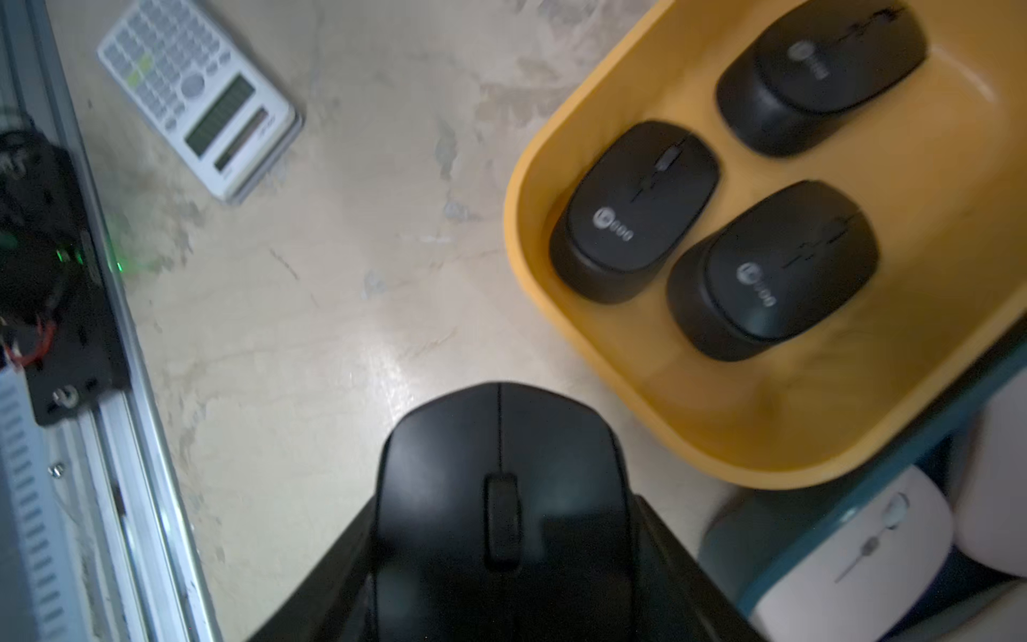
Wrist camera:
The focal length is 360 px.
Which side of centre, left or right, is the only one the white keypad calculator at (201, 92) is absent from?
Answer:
right
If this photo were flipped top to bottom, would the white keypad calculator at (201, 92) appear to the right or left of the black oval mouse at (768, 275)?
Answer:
left
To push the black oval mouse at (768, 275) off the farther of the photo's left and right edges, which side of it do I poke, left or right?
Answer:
right
